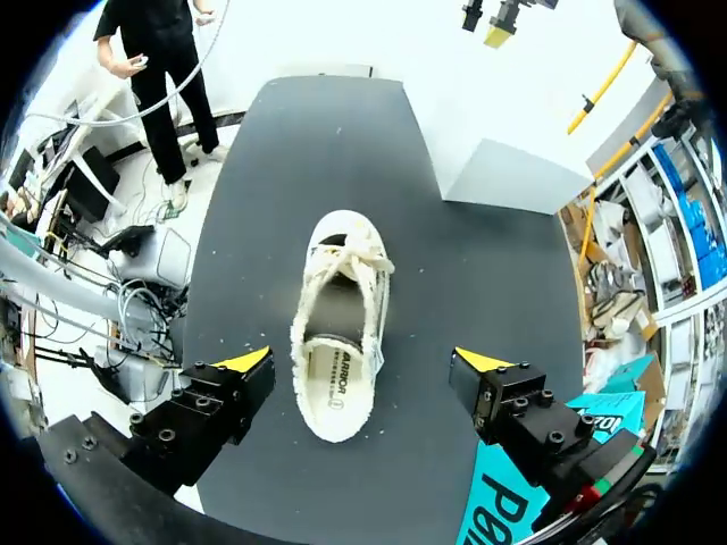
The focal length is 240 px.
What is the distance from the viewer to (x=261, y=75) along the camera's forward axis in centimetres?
106.1

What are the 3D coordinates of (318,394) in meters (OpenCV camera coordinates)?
(-0.050, 0.134, 0.229)

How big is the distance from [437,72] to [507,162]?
215mm

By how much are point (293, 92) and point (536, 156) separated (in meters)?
0.51

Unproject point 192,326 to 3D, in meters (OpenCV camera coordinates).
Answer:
(-0.232, 0.076, 0.254)

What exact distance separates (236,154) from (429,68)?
39.5 centimetres

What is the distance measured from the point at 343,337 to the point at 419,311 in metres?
0.13

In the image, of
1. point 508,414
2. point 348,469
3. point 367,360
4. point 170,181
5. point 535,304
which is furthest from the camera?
point 170,181

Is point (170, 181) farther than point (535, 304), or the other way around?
point (170, 181)

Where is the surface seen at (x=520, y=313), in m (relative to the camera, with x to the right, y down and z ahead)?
(0.243, 0.069, 0.315)

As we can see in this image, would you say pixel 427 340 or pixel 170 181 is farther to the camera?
pixel 170 181

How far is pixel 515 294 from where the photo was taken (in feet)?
1.06

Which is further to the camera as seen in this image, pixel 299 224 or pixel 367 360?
pixel 299 224

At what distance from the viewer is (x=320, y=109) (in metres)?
0.41

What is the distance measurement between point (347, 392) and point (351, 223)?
187 mm

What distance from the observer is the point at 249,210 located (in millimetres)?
317

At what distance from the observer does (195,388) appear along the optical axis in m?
0.07

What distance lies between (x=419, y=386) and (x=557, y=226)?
43.6 centimetres

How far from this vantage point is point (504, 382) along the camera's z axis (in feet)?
0.20

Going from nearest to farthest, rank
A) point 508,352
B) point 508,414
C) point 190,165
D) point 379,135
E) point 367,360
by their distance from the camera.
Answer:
point 508,414 < point 367,360 < point 508,352 < point 379,135 < point 190,165

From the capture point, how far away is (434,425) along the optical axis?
25.1 centimetres

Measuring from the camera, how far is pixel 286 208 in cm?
32.4

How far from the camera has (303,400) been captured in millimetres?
204
